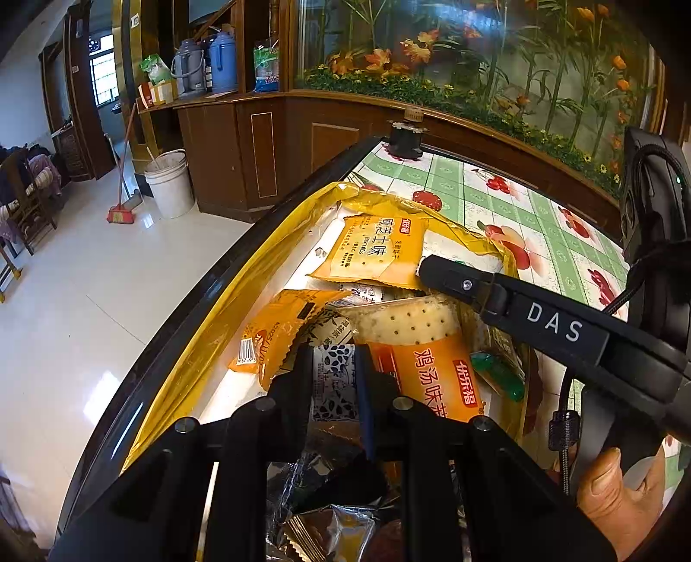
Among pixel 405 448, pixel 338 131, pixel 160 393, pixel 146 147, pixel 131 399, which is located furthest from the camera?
pixel 146 147

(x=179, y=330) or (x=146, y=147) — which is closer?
(x=179, y=330)

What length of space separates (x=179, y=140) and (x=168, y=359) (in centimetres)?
191.0

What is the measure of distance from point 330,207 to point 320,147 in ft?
3.606

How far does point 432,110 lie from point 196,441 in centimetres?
120.7

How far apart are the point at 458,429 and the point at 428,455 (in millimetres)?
20

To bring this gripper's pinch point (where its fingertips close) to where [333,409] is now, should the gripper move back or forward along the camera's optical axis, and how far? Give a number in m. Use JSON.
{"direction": "back", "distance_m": 0.024}

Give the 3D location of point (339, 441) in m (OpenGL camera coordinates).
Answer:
(0.004, -0.082, -0.121)

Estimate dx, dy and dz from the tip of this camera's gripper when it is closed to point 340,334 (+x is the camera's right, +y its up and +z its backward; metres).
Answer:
(0.005, 0.008, -0.007)

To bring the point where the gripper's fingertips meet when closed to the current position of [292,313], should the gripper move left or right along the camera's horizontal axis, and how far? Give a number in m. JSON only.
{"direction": "left", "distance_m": 0.021}

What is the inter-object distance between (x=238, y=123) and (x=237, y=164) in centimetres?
22.4

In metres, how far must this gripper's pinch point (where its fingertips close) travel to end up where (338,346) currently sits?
0.012

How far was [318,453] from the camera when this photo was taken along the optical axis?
0.116m

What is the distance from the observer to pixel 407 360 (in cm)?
12.2

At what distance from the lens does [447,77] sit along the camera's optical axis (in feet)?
2.613

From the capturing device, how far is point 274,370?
0.121m

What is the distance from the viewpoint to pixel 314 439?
12.1 cm

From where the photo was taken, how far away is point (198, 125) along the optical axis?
3.569 ft

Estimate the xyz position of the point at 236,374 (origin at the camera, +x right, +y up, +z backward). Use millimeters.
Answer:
(-63, -60, -160)

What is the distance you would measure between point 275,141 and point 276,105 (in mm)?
193

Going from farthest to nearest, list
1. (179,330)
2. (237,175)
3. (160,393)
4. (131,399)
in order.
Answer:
(237,175)
(179,330)
(131,399)
(160,393)

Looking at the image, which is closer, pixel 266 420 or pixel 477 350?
pixel 266 420

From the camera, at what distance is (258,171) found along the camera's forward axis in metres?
1.279

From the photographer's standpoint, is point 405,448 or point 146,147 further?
point 146,147

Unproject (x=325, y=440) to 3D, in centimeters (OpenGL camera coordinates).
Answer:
(-0.3, -8.1, -12.1)

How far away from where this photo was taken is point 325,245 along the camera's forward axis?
0.241 m

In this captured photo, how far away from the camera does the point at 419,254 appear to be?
18.9cm
